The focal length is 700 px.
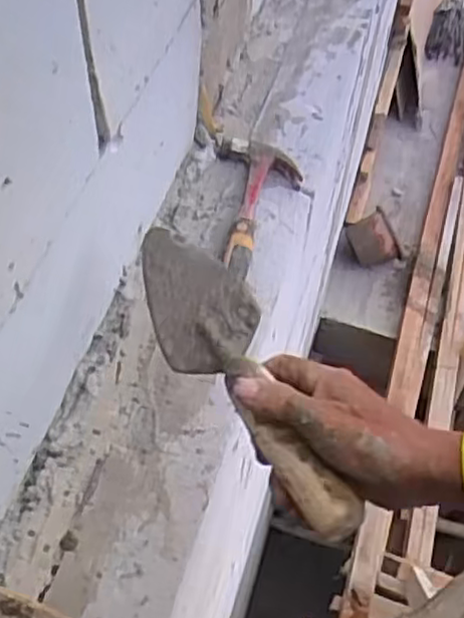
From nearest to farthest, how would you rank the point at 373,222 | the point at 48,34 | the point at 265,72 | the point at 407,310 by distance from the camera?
the point at 48,34, the point at 265,72, the point at 407,310, the point at 373,222

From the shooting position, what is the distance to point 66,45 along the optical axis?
0.436 metres

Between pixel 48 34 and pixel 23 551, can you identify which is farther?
pixel 23 551

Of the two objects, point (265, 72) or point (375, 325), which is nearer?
point (265, 72)

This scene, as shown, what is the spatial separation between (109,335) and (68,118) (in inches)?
9.63

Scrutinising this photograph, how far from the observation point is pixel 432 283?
263.0 cm

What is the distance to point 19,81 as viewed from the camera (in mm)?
405

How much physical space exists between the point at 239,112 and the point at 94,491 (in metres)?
0.501

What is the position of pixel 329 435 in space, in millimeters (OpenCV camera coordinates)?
(58, 75, 414)

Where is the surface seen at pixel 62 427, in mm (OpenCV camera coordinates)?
(-144, 101, 610)

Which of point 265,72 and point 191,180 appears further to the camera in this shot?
point 265,72

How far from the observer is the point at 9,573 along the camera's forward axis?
555 millimetres

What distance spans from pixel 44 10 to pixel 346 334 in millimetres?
2423

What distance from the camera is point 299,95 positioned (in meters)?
0.911

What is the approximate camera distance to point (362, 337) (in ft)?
9.163

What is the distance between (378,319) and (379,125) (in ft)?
2.506

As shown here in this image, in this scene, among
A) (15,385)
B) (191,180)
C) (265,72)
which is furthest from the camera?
(265,72)

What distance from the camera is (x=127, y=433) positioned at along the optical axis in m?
0.644

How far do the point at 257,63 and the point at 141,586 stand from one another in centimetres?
66.0

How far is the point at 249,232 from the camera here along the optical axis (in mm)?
744

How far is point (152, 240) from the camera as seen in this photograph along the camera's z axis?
54.7 centimetres

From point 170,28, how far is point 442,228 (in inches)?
89.10

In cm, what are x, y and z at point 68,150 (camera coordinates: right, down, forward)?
(-11.3, -11.0, 48.5)
